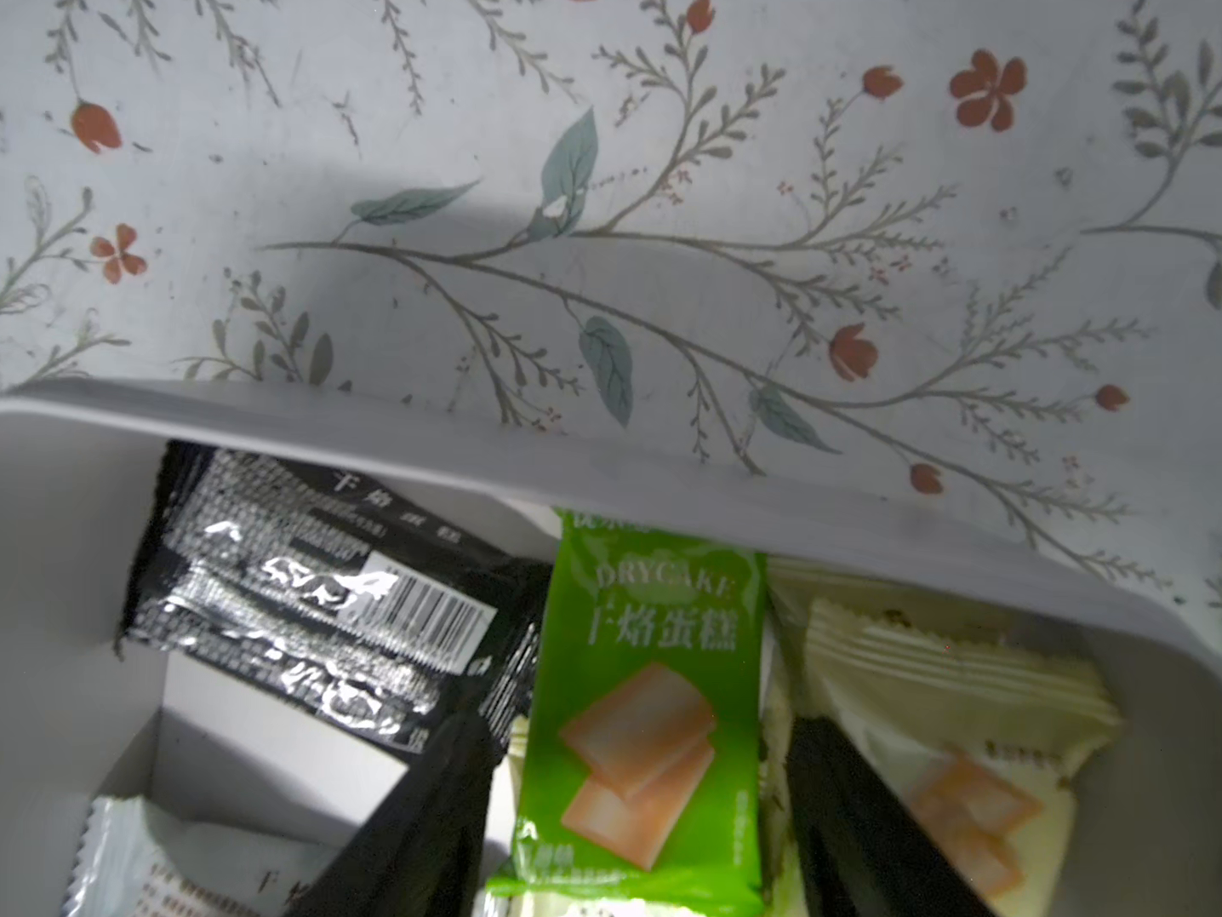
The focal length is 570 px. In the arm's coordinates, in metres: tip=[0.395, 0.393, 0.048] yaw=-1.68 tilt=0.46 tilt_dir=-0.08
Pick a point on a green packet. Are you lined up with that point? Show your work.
Green packet: pixel (643, 628)
Going straight down, the gripper lands at: (651, 715)
Gap right in the picture ~ -0.002 m
Gap up in the picture ~ 0.014 m
Picture right, in the arm's axes = (cos(yaw), sin(yaw)) = (cos(-1.68), sin(-1.68)) = (-0.109, -0.994)
Picture up, in the arm's axes = (-sin(yaw), cos(yaw)) = (0.994, -0.109)
Move = gap right * picture right + gap up * picture up = -0.002 * (-0.109, -0.994) + 0.014 * (0.994, -0.109) = (0.014, 0.000) m
Goal = tip + move = (0.395, 0.393) + (0.014, 0.000) = (0.409, 0.393) m
Distance to move = sqrt(0.014**2 + 0.000**2) = 0.014 m
Lined up (within 0.02 m)? 0.014 < 0.02, so yes
